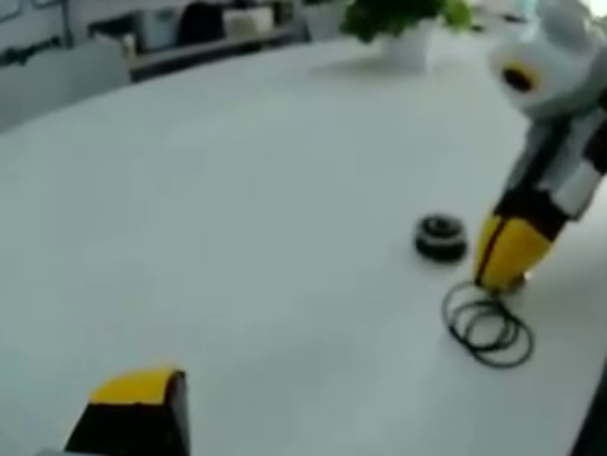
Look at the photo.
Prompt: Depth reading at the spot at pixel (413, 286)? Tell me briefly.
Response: Somewhere near 27.3cm.

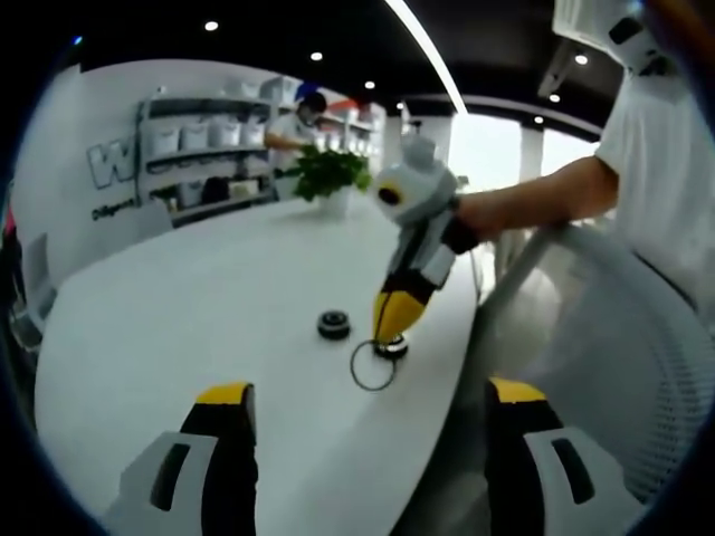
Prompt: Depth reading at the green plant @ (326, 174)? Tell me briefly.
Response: Somewhere near 83.6cm.

